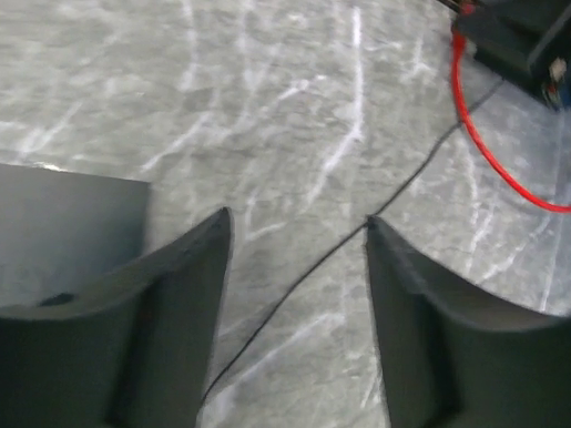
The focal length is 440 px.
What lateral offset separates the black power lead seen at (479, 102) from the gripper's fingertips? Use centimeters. 15.0 cm right
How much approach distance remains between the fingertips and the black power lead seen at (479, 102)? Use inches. 8.4 in
